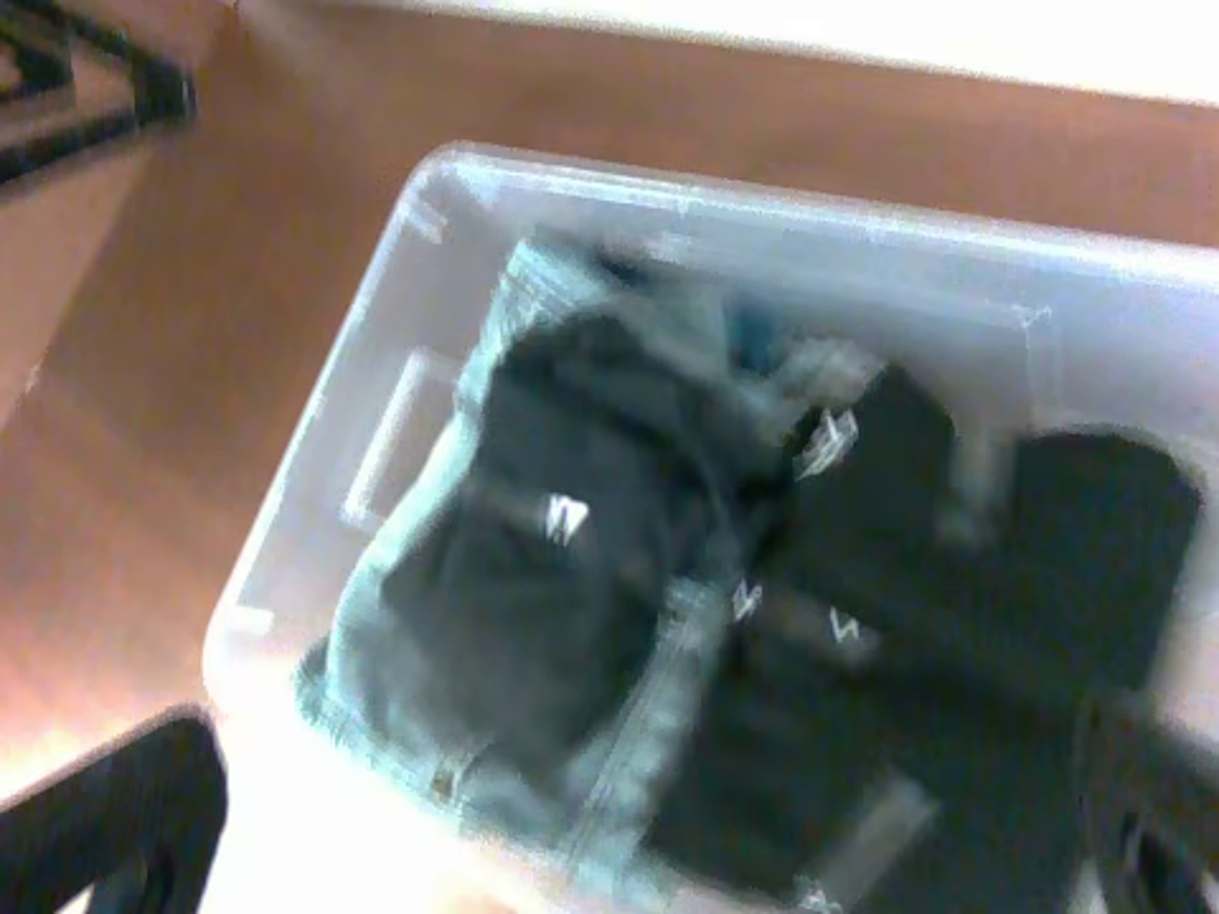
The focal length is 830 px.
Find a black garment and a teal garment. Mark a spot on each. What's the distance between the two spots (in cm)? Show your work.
Black garment: pixel (623, 483), depth ≈ 30.7 cm
Teal garment: pixel (572, 821), depth ≈ 29.4 cm
Gap in the image plane ≈ 12.2 cm
Depth gap = 30.7 - 29.4 = 1.3 cm
Straight-line distance = √(gap in the image plane² + depth gap²) = √(12.2² + 1.3²) = 12.3 cm
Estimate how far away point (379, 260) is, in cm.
39.8
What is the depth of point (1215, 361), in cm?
27.2
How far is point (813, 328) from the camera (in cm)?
37.4
